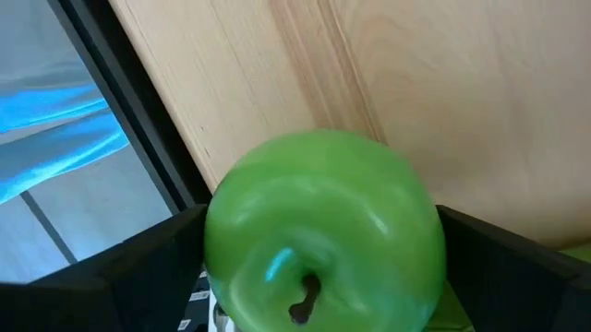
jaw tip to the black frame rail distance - 9.2 centimetres.
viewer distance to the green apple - 7.4 centimetres.
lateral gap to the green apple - 0.4 centimetres to the left.
